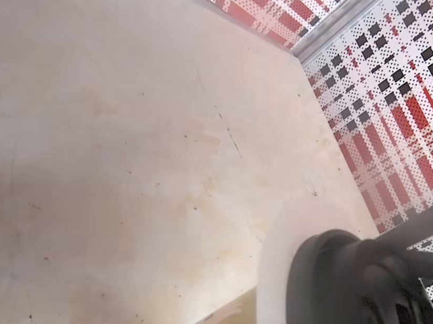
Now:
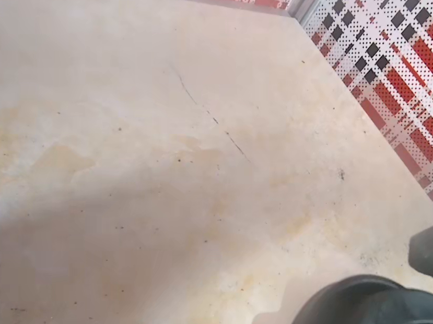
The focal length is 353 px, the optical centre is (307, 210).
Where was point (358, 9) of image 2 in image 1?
[352, 68]
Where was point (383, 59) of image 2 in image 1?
[365, 114]
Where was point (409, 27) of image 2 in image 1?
[392, 94]
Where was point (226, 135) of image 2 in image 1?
[227, 131]
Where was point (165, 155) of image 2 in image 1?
[174, 128]
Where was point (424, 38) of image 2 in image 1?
[402, 107]
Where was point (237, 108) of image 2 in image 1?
[239, 113]
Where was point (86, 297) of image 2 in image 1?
[91, 217]
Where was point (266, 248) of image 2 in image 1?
[243, 232]
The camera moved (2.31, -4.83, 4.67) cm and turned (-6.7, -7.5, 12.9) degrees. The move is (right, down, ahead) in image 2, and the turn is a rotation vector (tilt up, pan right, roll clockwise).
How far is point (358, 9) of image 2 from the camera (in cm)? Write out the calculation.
In image 1: (352, 68)
Lens distortion: small, but non-square pixels can throw off triangulation
Estimated depth ≈ 70.3 cm
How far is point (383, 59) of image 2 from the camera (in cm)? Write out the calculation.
In image 1: (365, 114)
Lens distortion: small, but non-square pixels can throw off triangulation
Estimated depth ≈ 70.2 cm
